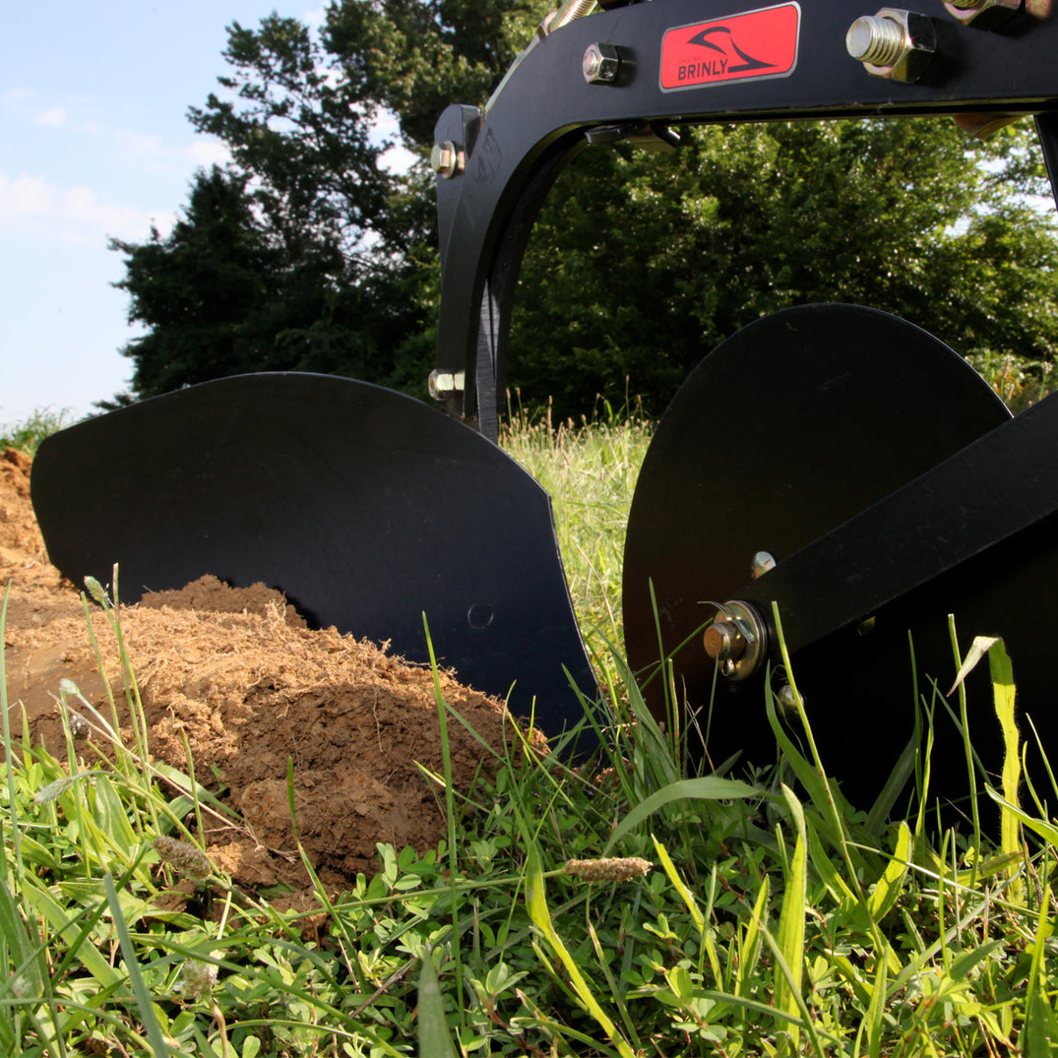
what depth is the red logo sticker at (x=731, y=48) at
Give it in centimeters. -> 58.3 centimeters or so.
